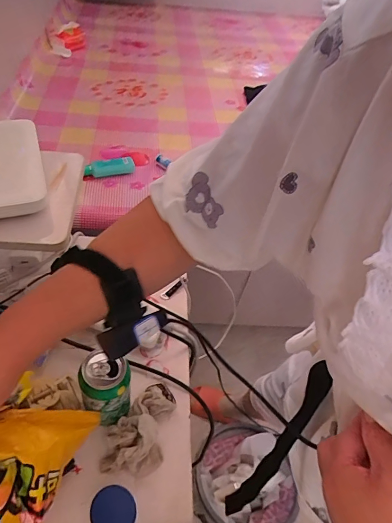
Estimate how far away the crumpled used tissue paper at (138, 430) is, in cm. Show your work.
Endpoints: (158, 383), (135, 476)
True size ≈ 12.8 cm
Size in the image = √((158 − 135)² + (476 − 383)²) = 96 px
Focal length ≈ 380 px
Depth = focal length × true size ÷ size in the image = 380 × 12.8 ÷ 96 = 50.7 cm
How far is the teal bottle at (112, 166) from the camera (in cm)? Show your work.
Endpoints: (83, 172), (135, 165)
True size ≈ 14.5 cm
Size in the image = √((135 − 83)² + (172 − 165)²) = 52 px
Depth = focal length × true size ÷ size in the image = 380 × 14.5 ÷ 52 = 106.0 cm
